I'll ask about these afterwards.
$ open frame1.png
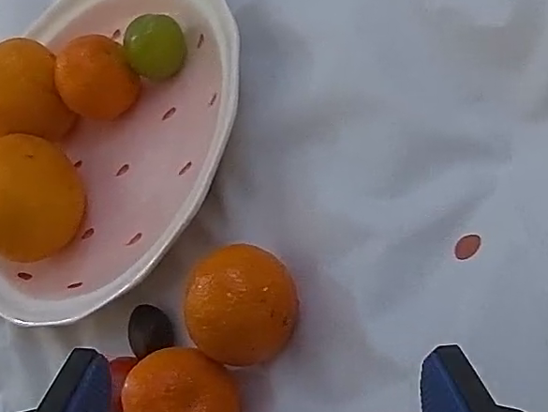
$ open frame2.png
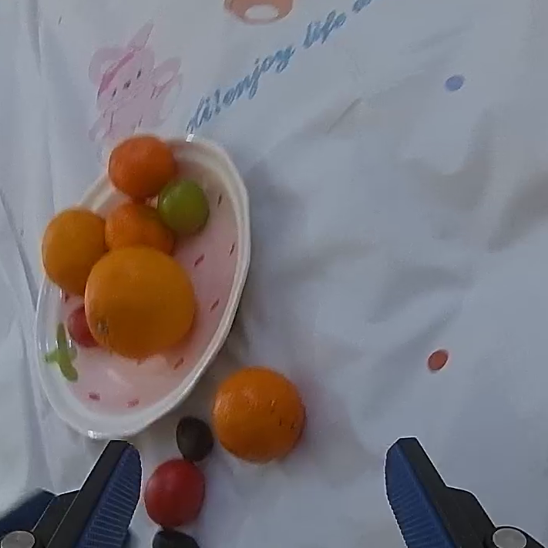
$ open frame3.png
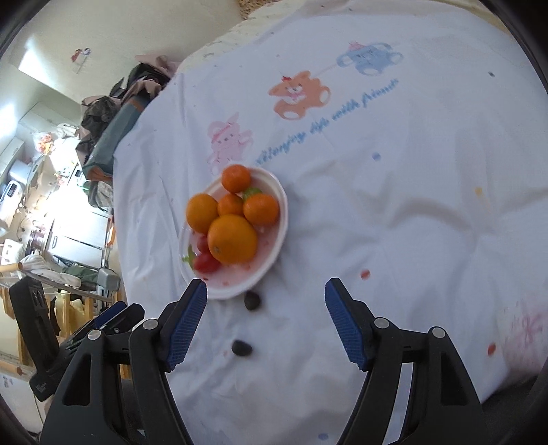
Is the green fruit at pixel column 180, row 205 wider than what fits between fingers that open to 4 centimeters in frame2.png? No.
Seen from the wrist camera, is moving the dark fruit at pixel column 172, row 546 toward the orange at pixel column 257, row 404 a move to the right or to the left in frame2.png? right
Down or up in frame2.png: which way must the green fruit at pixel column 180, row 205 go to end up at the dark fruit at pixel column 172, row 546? down
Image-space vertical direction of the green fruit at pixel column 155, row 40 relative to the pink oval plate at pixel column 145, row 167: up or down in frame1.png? up
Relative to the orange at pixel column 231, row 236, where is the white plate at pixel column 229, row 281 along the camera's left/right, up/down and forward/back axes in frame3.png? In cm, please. 0.9 to the left; 6.1 down; 2.9 forward
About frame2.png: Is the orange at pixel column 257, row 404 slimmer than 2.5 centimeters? No.
